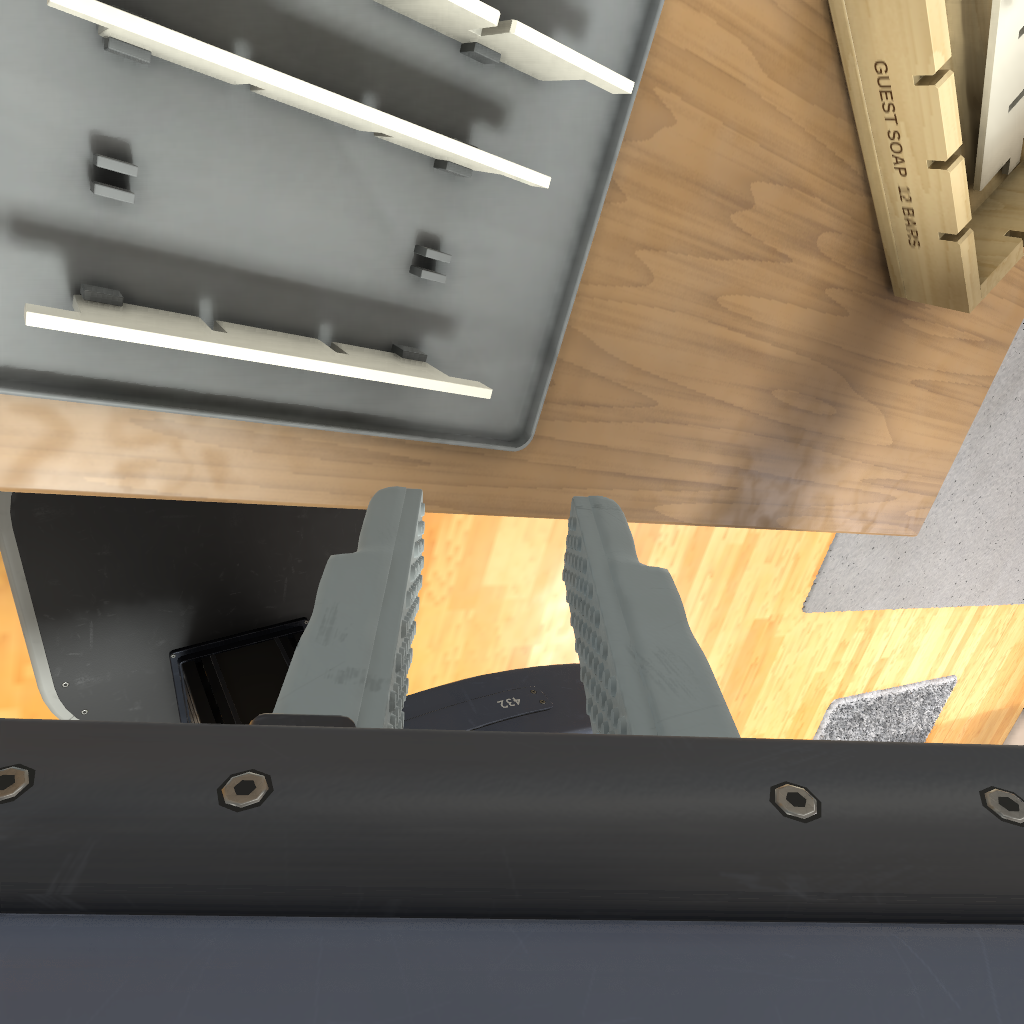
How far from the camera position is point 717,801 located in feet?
0.230

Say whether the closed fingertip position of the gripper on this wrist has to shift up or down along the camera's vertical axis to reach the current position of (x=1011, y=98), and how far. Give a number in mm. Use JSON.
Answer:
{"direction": "up", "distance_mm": 286}

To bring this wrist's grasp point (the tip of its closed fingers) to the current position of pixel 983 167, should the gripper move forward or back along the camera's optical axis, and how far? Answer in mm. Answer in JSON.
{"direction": "forward", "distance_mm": 381}

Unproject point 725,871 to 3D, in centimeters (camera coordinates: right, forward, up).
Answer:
(1.8, 6.3, -3.0)

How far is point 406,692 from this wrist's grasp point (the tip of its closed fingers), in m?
0.049

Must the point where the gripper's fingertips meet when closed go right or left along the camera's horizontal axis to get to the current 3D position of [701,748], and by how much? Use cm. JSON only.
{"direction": "right", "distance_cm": 2.3}

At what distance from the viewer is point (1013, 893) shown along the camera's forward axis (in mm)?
63

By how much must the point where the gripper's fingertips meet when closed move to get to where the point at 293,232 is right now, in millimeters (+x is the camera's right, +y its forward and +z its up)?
(-95, 177, 131)

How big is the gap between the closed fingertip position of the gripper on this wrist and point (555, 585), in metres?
1.529

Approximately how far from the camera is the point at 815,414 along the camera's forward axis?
610 mm

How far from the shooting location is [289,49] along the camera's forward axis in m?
0.311

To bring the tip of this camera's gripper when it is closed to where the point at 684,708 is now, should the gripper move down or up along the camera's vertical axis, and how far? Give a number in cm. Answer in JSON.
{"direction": "down", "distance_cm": 2.2}

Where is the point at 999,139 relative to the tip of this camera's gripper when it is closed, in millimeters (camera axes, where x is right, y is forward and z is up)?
(350, 373, 269)

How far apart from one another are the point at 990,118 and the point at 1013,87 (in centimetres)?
2.4

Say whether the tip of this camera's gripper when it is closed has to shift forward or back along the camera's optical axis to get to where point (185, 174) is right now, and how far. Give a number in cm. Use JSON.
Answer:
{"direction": "forward", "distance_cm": 14.6}

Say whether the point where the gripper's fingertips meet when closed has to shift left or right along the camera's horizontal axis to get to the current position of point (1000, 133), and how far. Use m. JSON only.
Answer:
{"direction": "right", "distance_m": 0.348}

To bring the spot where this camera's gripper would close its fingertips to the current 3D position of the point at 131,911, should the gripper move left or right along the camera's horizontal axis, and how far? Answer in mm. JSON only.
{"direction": "left", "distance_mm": 26}

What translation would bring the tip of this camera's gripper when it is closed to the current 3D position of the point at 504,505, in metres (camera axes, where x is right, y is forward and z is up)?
(-0.001, 0.315, 0.009)

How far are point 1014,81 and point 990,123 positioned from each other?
27 mm

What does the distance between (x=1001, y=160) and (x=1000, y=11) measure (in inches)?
5.40
